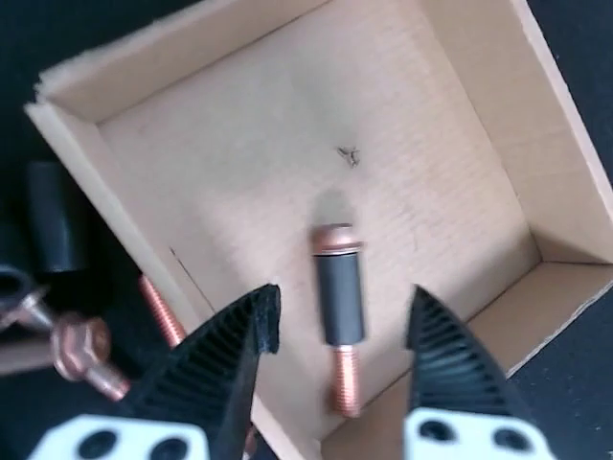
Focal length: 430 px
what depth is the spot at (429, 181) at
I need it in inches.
7.5 inches
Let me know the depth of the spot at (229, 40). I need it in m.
0.151 meters
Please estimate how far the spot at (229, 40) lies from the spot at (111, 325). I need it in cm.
11.0 centimeters
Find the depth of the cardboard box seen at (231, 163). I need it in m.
0.165 meters
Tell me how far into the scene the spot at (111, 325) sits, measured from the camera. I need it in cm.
15.7 centimeters
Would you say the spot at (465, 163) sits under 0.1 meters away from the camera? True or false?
False
